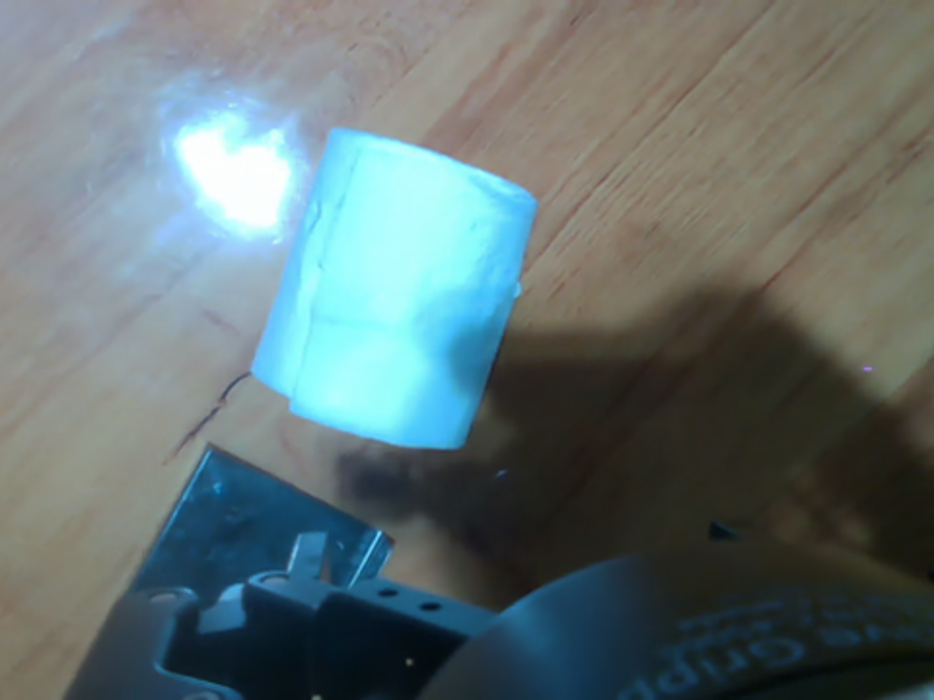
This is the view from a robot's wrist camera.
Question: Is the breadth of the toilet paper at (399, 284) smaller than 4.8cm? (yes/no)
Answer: no

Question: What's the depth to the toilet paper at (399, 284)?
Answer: roughly 325mm

